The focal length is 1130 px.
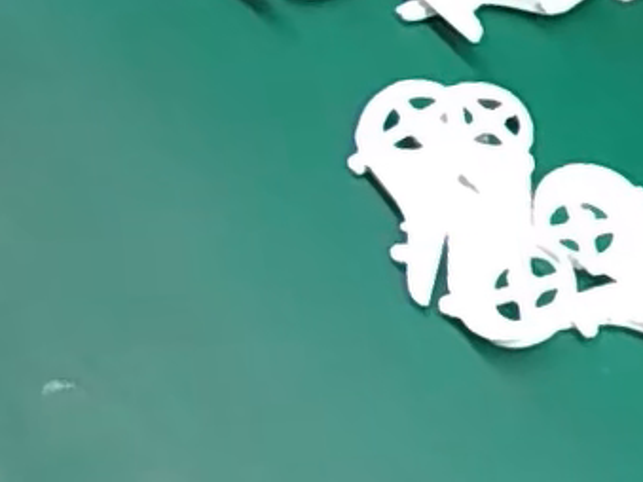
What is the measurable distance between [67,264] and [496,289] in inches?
6.55

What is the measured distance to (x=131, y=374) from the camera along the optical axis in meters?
0.424

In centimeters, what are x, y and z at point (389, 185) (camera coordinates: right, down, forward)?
(2.8, -2.3, 46.0)

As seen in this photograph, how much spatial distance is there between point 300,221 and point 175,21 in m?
0.117

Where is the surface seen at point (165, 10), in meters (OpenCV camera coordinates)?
(-0.070, -0.104, 0.508)

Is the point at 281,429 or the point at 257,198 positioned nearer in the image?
the point at 281,429

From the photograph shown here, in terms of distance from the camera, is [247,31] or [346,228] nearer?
[346,228]

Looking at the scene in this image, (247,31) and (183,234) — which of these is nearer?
(183,234)

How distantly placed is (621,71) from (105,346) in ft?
0.826

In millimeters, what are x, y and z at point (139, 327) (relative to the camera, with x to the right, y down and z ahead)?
(-68, 32, 434)

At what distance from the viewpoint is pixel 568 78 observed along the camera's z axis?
1.625 feet

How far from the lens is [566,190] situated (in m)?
0.469

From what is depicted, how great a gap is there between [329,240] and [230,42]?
10.7 cm

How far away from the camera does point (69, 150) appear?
0.476m

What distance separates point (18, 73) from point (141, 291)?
0.122 m

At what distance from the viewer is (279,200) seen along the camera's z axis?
464mm

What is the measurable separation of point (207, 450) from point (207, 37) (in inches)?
7.31

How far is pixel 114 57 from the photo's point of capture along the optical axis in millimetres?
498

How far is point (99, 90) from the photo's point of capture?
0.491 meters

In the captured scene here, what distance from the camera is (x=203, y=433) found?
1.370ft

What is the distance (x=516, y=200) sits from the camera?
0.460 m
